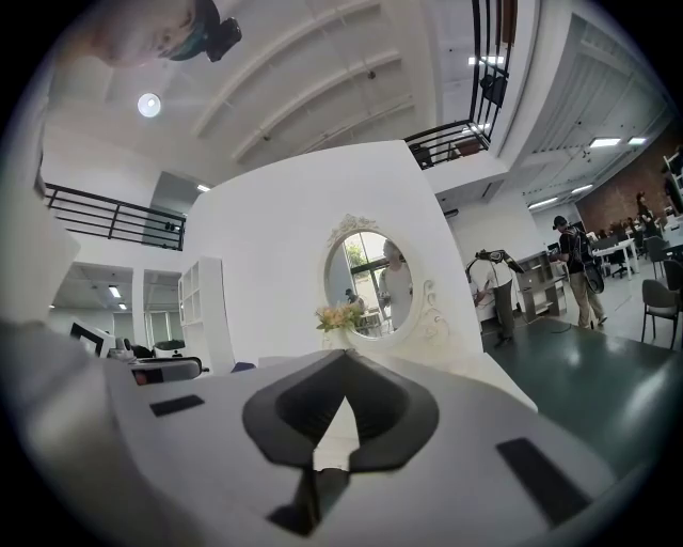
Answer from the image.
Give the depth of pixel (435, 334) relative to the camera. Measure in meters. The camera is 0.622 meters from pixel (435, 334).
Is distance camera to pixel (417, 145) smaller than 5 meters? yes
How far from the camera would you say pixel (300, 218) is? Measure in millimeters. It's roughly 1029 millimeters from the lens.
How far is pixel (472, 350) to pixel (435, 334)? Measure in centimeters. Looks like 19.8 centimeters.
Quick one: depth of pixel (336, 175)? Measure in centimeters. It's about 95.1 centimeters away.
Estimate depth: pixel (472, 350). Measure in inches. Approximately 22.3 inches.
